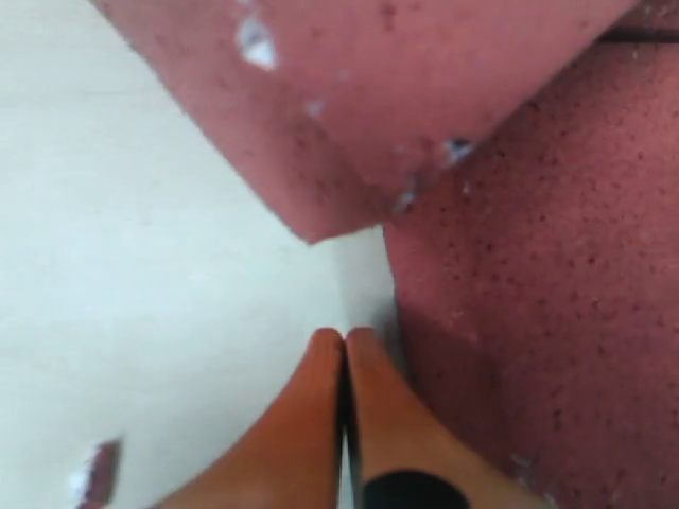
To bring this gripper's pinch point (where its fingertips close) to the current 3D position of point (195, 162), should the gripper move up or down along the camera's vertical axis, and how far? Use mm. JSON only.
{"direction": "up", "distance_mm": 51}

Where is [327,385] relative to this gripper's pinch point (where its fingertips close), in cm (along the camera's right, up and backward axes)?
(-0.3, 0.5, 3.0)

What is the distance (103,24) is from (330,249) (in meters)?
0.087

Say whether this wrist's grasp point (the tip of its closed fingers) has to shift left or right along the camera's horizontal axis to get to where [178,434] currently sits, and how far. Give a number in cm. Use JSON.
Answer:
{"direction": "left", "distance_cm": 4.3}

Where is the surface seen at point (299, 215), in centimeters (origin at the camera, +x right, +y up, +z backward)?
(-0.7, 0.3, -9.4)

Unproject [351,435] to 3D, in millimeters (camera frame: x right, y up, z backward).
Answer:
(3, -37, -96)

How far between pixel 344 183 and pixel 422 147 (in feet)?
0.037

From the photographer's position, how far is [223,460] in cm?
6.9

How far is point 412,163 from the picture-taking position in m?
0.062

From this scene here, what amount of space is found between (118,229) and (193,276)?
0.89 inches

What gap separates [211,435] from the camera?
138 mm

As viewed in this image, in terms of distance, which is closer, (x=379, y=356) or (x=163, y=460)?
(x=379, y=356)

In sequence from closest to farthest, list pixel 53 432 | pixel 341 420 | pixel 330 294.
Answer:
pixel 341 420, pixel 53 432, pixel 330 294

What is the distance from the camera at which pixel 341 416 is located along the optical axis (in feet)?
0.310

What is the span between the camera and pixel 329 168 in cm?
6.7

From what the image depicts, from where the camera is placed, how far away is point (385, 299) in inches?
6.19

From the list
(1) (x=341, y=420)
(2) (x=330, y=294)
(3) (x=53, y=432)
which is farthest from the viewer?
(2) (x=330, y=294)

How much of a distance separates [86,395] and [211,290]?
0.127ft

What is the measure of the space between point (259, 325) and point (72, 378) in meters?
0.047

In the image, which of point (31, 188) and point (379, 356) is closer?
point (379, 356)

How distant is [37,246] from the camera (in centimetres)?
13.0

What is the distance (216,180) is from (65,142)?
0.039 m

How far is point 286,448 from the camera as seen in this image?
7.1 cm

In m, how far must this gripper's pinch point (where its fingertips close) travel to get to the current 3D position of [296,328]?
0.032

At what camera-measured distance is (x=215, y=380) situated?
5.50 inches

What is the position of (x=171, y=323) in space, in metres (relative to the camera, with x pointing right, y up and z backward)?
(-0.044, -0.024, -0.138)
